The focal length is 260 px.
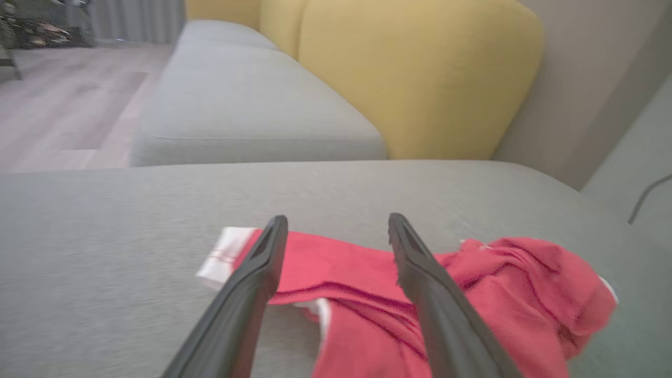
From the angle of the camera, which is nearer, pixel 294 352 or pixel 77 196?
pixel 294 352

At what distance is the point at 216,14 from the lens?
2.196 metres

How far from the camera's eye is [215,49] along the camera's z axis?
39.84 inches

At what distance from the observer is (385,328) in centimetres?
14.6

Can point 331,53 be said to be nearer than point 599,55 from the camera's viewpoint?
No

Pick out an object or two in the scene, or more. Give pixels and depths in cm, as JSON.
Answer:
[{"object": "garment", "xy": [504, 284], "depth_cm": 15.6}, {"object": "yellow back cushion", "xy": [420, 74], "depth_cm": 59.3}]

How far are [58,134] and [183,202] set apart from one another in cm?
124.6

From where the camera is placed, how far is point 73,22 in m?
2.085

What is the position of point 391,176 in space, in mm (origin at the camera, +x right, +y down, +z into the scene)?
(84, -37, 388)

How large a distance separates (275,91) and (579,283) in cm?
69.0

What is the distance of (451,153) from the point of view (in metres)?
0.663

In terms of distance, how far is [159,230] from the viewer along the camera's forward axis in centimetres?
22.4

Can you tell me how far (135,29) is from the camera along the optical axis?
261.7 centimetres

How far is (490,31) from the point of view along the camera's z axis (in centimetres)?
50.7

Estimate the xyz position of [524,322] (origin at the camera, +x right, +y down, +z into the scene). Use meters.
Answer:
(0.111, 0.072, 0.147)

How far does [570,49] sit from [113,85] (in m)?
2.178

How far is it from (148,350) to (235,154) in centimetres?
40.3

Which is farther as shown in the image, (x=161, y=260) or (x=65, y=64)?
(x=65, y=64)
